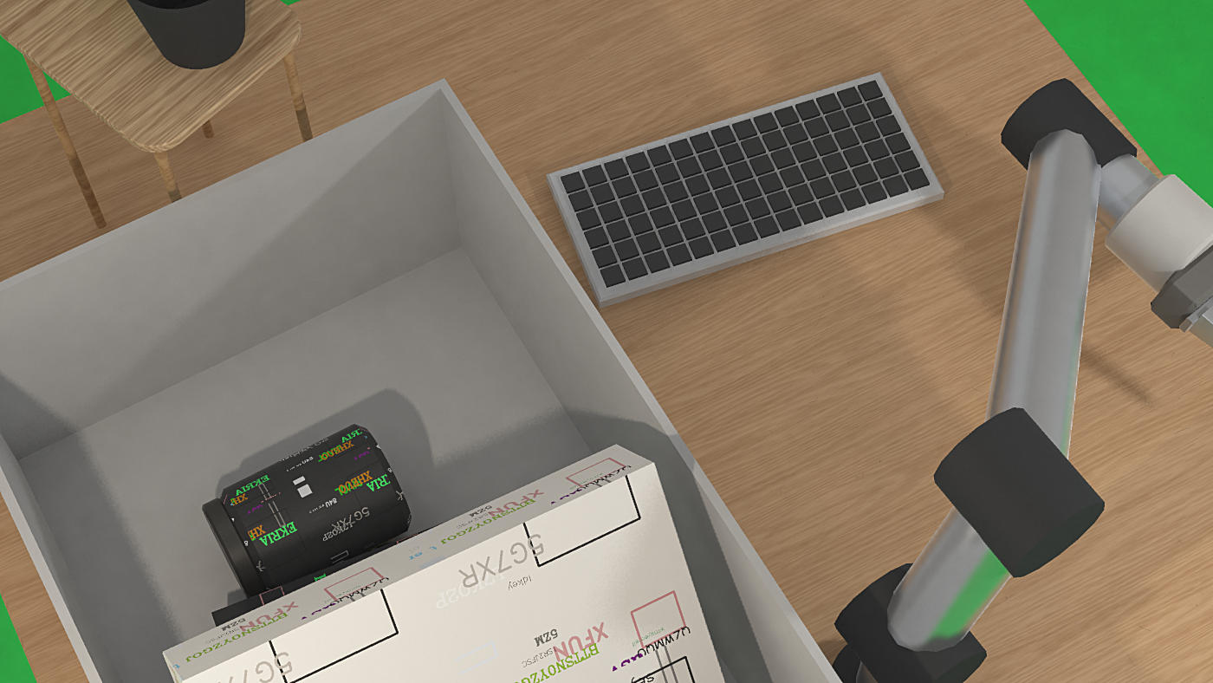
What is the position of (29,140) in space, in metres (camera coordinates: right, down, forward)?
(-0.487, -0.169, 1.695)

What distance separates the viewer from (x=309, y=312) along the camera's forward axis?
159.7cm

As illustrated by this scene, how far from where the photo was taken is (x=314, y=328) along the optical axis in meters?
1.602

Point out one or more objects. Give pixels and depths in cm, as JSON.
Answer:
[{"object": "jar", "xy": [308, 511], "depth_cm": 143.2}]

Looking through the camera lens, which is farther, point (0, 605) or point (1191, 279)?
point (0, 605)

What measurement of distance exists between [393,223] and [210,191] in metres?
0.189

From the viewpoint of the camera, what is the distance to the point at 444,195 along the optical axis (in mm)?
1564

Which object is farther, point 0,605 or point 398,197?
point 0,605

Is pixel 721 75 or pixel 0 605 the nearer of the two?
pixel 721 75

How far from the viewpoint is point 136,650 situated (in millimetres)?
1472

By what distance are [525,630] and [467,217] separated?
0.429m

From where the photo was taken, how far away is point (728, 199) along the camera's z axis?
1641 mm

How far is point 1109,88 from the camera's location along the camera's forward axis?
2.628 meters

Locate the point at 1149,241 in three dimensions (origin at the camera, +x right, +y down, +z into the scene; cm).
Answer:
(39.6, -7.3, 146.7)

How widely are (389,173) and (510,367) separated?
0.189m

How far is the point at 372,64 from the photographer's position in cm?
173.1

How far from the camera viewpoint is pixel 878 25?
1.747 meters

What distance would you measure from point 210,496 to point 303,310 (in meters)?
0.166
